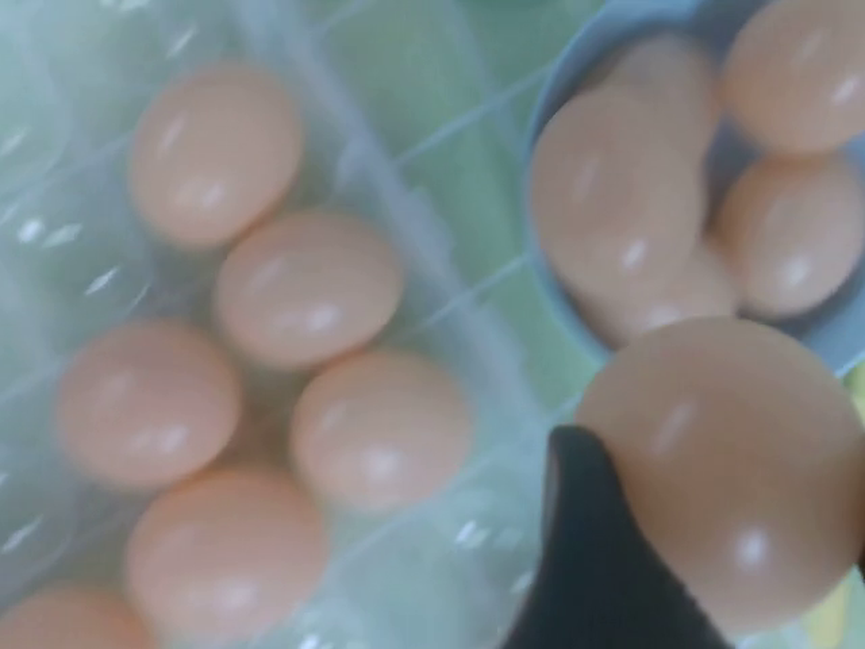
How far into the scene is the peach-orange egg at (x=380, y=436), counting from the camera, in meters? It's about 0.225 meters away.
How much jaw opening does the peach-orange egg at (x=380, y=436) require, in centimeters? Around 5.1 centimeters, I'd say.
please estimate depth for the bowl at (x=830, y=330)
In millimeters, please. I'd estimate 234 millimeters.
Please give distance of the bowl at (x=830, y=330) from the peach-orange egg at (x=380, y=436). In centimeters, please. It's about 13.1 centimeters.
